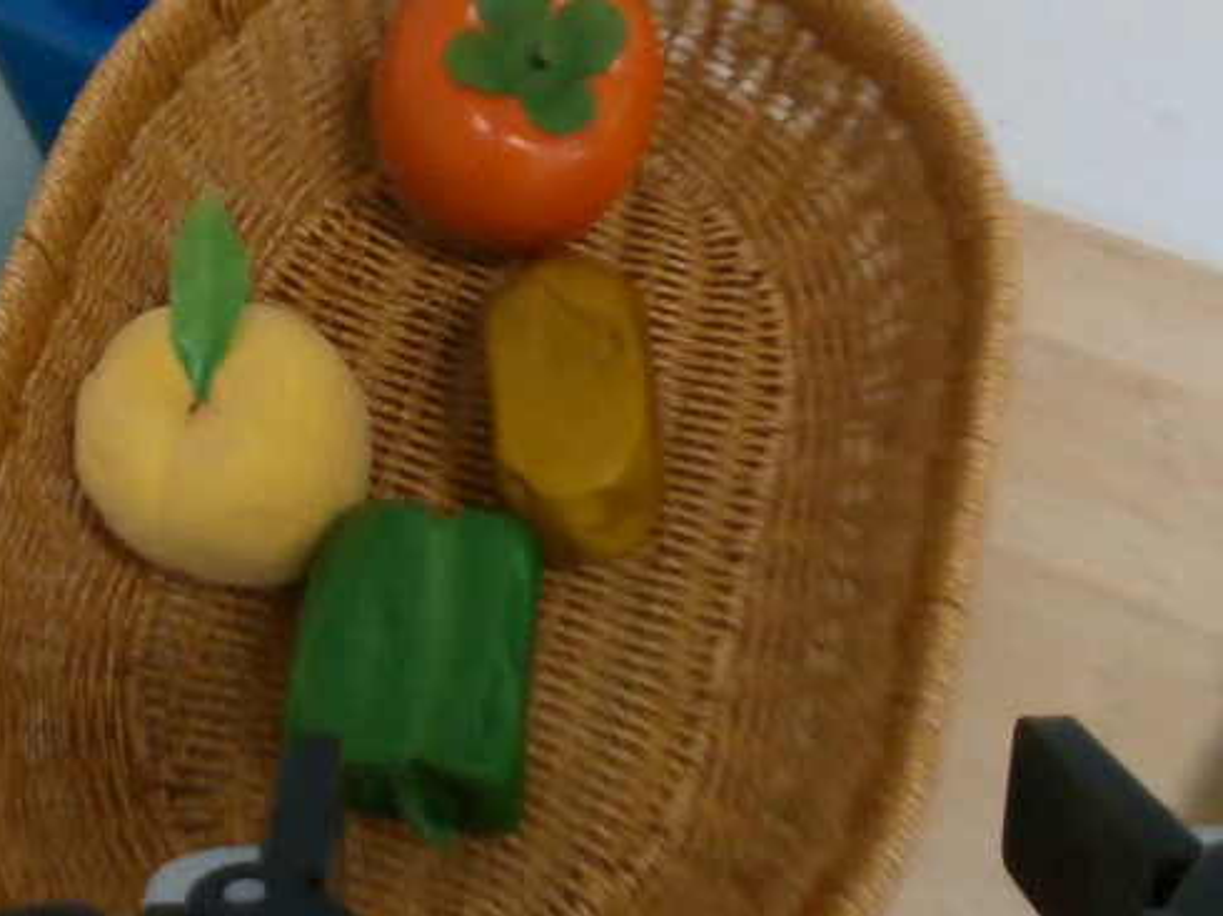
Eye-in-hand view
How much distance separates the camera from the orange persimmon? Answer in m. Roughly is fine. Just the number.

0.43

What depth would a depth sensor at the camera report for the yellow peach? Answer in m. Roughly is fine. Just the number.

0.39

Looking at the picture, what's the actual width of the yellow peach? Answer in m. Roughly is fine. Just the number.

0.08

For this image, determine the depth of the green pepper. Answer in m. Roughly is fine. Just the number.

0.37

